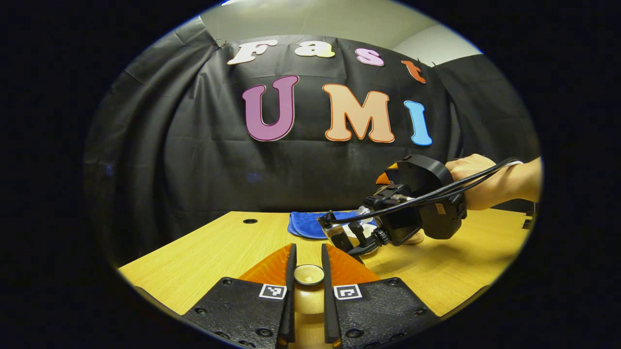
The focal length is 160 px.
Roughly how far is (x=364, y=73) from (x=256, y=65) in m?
0.578

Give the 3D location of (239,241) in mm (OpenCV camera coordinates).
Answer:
(-167, 172, 318)

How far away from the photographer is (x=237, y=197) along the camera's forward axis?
24.07 inches

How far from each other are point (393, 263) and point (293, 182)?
1.607 feet

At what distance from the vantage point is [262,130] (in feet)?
1.927

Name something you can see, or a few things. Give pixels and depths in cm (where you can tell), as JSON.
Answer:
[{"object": "wooden table", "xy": [218, 252], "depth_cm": 24.7}, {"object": "beige teacup lid", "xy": [309, 275]}]

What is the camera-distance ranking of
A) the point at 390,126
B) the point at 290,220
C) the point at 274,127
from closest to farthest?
the point at 290,220
the point at 274,127
the point at 390,126

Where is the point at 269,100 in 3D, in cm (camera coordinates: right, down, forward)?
(-17.6, -38.8, 57.9)

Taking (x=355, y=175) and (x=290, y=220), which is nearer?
(x=290, y=220)

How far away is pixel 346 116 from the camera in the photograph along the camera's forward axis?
0.608 meters

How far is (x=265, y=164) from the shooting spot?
2.008 ft

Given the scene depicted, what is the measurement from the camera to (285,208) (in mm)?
637

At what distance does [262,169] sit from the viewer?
61.3 cm

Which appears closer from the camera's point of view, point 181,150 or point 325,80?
point 181,150

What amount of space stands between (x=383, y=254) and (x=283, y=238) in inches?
9.54

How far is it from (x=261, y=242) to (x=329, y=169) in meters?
0.409

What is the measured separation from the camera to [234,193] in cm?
60.8

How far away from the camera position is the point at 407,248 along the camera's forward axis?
0.258 meters
